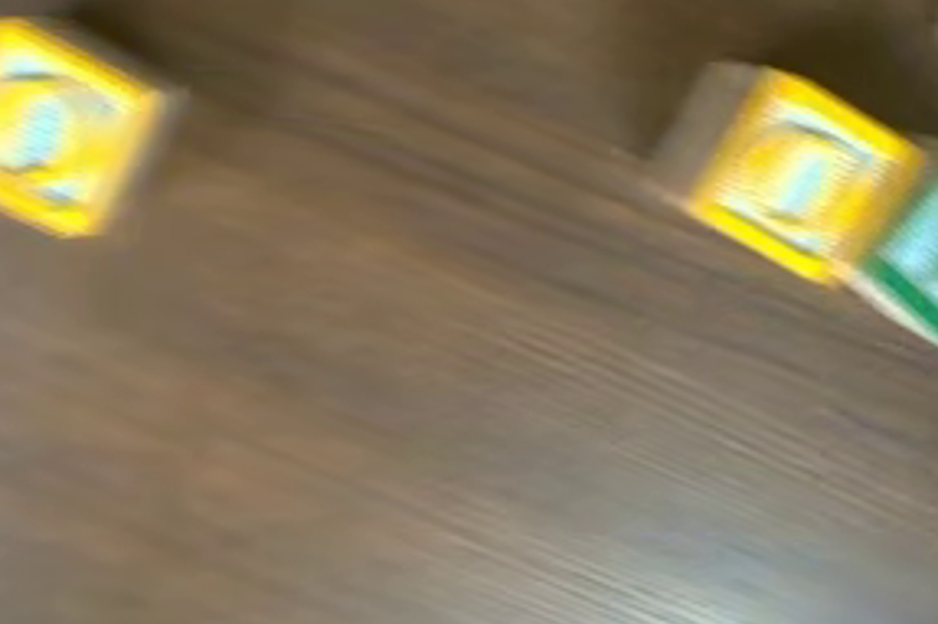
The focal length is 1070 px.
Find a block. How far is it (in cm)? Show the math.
Pixel: (50, 125)
Endpoints: (5, 210), (89, 40)
Size in the image = sqrt((89 - 5)^2 + (210 - 40)^2) = 190 px
Real size ≈ 3.4 cm
Distance from the camera = focal length * real size / size in the image = 1070 * 3.4 / 190 = 19.1 cm
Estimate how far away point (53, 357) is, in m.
0.229
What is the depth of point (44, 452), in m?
0.235
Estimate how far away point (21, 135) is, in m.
0.187
